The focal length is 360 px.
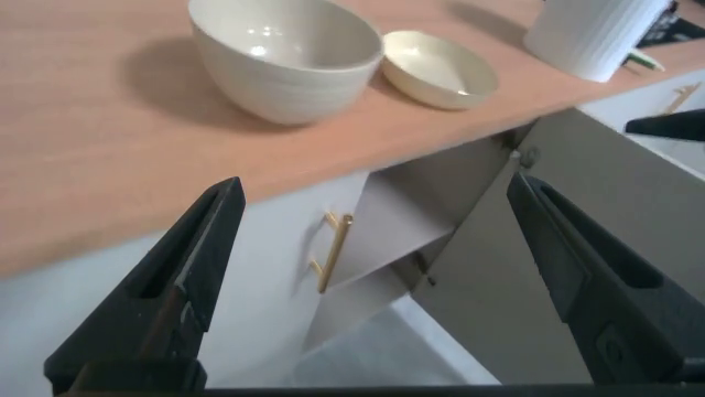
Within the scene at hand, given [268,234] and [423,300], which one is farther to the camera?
[423,300]

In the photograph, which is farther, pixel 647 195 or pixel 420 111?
pixel 647 195

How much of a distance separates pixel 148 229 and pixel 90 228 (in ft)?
0.088

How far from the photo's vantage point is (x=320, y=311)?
88.2 centimetres

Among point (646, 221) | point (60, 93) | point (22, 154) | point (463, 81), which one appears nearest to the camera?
point (22, 154)

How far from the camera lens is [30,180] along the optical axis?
0.186m

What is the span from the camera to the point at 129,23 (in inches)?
13.47

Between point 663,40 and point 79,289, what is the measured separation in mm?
1375

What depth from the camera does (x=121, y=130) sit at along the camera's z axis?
231 millimetres

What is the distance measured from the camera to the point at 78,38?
0.990 feet

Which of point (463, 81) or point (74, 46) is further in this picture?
point (463, 81)

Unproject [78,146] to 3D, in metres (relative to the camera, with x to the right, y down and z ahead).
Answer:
(-0.163, -0.034, 0.212)

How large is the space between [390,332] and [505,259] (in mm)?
462

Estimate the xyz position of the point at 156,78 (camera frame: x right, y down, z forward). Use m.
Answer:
(-0.155, -0.099, 0.284)

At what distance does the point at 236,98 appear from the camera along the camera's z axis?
25.9cm

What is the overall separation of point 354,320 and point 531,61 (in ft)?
2.242

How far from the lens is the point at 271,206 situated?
292 mm

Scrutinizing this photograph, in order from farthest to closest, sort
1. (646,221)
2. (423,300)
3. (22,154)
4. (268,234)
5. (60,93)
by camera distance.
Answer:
(423,300), (646,221), (268,234), (60,93), (22,154)

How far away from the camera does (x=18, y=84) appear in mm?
240

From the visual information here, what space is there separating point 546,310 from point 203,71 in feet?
2.411

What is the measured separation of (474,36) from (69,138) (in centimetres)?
60.5

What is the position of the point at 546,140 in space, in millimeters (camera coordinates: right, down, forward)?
(328, -104, 594)

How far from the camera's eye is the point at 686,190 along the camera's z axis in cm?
48.9
